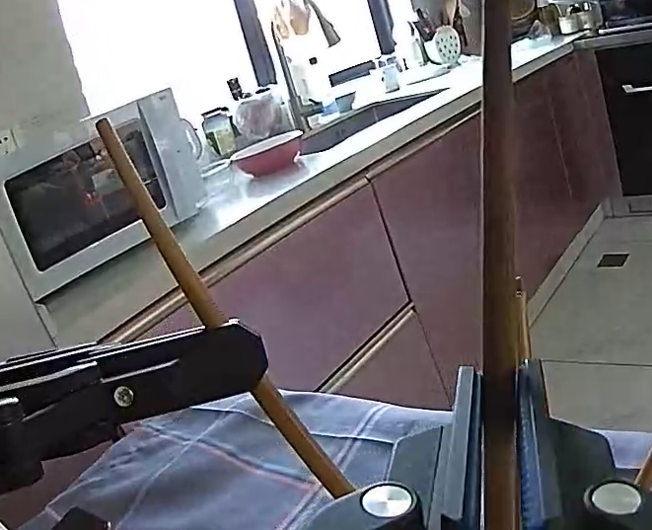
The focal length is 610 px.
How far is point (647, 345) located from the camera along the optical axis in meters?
1.53

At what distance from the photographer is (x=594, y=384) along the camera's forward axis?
1.49 m

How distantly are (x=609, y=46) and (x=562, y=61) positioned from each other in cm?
19.5

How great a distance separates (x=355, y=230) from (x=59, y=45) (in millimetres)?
851

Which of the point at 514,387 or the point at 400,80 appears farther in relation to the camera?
the point at 400,80

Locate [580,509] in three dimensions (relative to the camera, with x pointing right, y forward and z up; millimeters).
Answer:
(33, 73, -34)

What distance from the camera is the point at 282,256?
109.2 centimetres

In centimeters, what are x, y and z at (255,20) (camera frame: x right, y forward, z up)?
(-26.5, 189.2, 79.3)

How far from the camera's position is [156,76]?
5.363ft

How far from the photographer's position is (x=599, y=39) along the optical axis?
6.659 feet

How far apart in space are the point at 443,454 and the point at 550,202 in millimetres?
2036

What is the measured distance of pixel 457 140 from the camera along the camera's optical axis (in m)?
1.53

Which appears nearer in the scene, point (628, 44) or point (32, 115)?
point (32, 115)

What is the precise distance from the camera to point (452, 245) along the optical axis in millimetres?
1499

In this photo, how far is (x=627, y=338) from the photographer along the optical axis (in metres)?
1.60

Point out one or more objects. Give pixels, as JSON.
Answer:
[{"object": "darker chopstick", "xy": [495, 165]}]

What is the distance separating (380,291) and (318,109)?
2.416 feet

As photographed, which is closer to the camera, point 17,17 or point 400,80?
point 17,17
